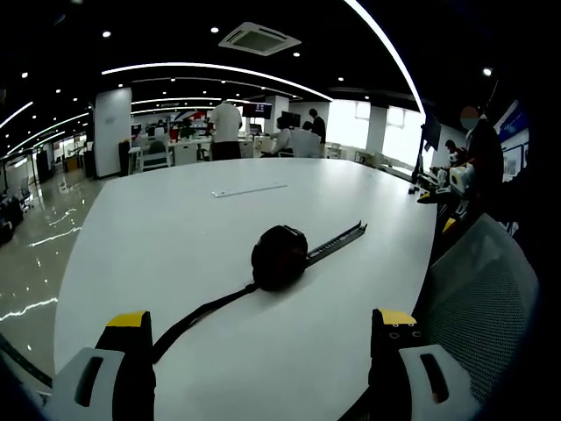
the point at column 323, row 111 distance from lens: 579.8 centimetres
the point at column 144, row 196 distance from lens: 52.1 centimetres
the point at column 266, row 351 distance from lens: 17.4 centimetres
